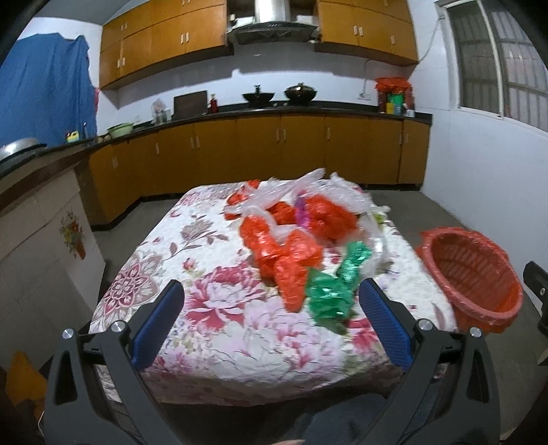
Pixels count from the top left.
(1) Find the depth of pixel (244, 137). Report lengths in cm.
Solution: 168.3 cm or so.
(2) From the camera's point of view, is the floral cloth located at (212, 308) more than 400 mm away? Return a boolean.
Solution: False
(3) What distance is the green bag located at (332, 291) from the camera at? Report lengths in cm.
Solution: It's 23.8 cm away.
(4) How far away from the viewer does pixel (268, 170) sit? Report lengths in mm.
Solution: About 1829 mm from the camera.
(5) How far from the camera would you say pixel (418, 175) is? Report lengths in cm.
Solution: Looks like 180.0 cm.
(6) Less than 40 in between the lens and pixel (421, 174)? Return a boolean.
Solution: False
